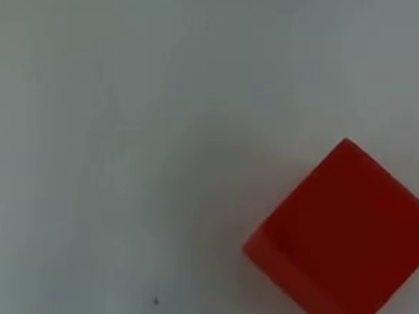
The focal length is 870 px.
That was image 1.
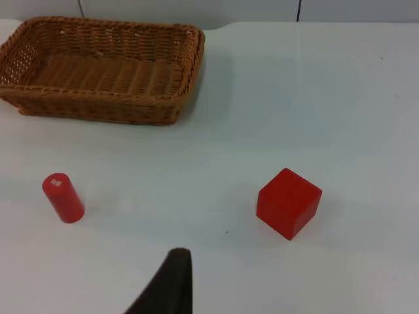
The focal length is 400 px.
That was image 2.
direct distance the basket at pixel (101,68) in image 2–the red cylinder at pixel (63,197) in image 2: 30.1 centimeters
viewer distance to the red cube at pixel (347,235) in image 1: 31.0 centimeters
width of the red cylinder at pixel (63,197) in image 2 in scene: 2.9 centimeters
